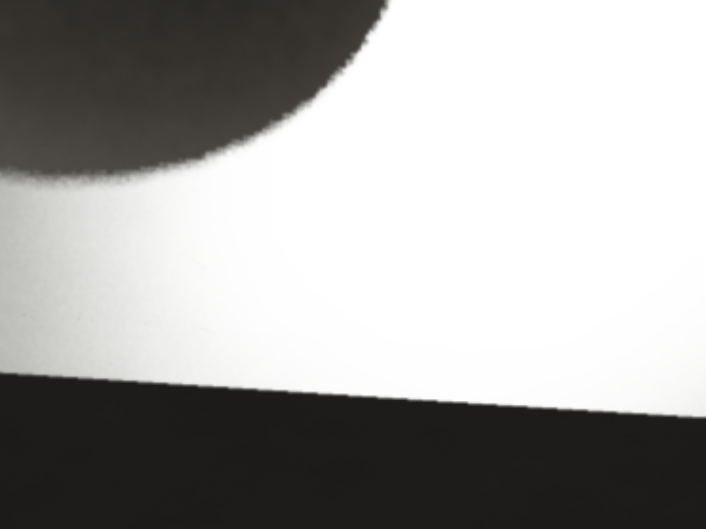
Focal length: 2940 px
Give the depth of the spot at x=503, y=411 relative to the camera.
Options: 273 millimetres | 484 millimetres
484 millimetres
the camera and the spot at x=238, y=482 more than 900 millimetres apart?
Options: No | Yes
No
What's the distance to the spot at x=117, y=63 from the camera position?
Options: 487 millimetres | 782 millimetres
487 millimetres
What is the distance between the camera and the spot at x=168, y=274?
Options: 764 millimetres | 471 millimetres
471 millimetres
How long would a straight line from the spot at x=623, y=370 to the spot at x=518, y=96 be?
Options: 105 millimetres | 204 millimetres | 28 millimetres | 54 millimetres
54 millimetres
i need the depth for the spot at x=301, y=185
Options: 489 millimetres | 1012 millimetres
489 millimetres
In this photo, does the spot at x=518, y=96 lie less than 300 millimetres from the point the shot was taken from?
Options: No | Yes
No
